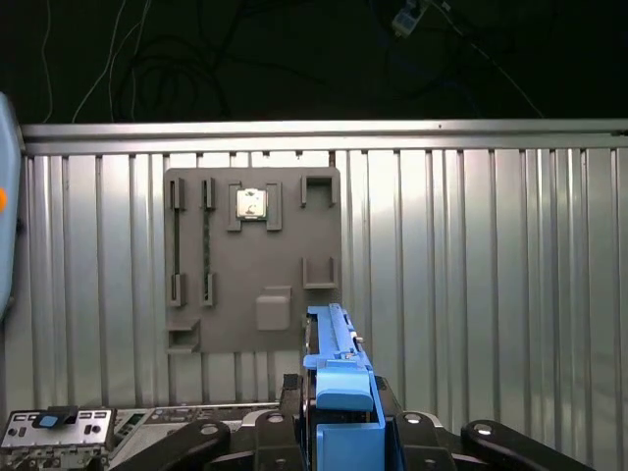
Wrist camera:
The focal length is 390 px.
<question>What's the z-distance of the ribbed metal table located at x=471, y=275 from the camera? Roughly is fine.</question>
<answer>476 millimeters.</answer>
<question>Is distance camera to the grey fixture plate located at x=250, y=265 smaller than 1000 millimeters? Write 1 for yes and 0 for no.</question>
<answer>1</answer>
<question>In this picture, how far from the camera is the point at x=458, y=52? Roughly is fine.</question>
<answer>1310 millimeters.</answer>
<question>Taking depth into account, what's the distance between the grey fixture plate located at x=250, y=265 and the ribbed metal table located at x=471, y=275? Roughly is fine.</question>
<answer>269 millimeters.</answer>
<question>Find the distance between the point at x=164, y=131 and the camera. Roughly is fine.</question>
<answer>460 millimeters.</answer>
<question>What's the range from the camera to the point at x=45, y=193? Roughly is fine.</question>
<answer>455 millimeters.</answer>
